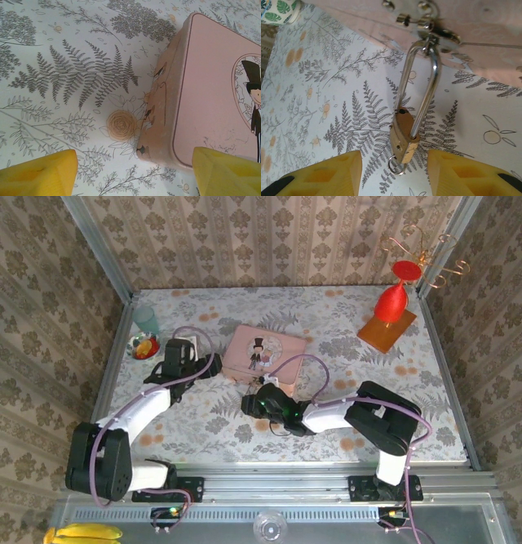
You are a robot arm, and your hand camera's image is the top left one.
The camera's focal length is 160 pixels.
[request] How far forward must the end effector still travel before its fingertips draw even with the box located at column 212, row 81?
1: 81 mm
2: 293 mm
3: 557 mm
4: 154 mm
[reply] 1
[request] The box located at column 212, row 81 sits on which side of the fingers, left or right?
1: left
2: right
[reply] 2
